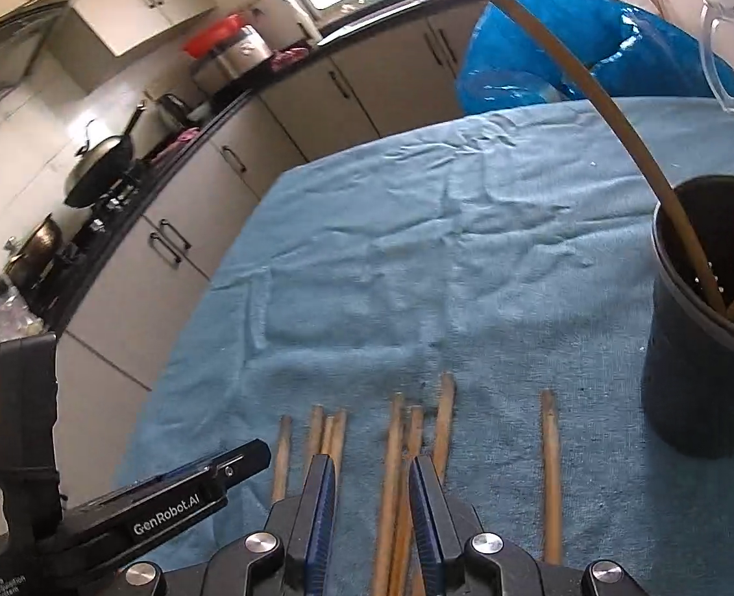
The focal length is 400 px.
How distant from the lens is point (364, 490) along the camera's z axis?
0.662 feet

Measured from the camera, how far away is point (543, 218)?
0.897 feet

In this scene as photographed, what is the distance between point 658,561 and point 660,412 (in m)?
0.068

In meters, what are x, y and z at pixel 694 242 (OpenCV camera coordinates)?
(0.107, -0.024, 0.098)

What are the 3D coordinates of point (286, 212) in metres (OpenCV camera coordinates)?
(-0.099, -0.109, 0.484)

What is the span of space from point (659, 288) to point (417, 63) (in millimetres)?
1369

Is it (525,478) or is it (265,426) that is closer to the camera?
(525,478)

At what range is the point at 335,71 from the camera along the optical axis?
1.302 metres

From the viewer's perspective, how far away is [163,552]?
0.230m

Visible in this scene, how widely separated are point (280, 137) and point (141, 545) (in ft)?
5.410

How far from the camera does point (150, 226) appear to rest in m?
1.014

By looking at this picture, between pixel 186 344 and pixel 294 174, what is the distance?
296 mm

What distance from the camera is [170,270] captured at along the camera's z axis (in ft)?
3.479

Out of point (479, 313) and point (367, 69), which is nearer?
point (479, 313)

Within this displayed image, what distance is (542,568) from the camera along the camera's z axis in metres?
0.065

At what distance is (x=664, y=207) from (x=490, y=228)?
0.620 feet

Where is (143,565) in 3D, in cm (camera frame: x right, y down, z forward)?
(-4.8, 5.4, 6.0)

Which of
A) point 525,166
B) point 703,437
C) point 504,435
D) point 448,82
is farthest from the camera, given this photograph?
point 448,82

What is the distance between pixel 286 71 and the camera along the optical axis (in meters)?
1.341

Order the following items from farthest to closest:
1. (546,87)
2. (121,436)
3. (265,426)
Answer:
(121,436), (546,87), (265,426)

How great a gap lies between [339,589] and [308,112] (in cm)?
160.5

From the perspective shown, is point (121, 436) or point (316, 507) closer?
point (316, 507)

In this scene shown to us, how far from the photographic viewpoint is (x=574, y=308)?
0.215 m
